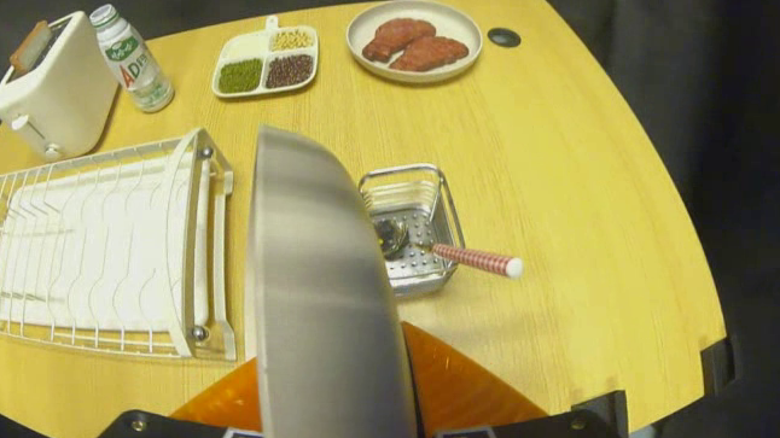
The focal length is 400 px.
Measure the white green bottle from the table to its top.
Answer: 204 mm
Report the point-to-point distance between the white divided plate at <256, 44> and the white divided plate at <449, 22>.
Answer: 306 mm
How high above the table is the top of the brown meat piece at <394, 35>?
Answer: 29 mm
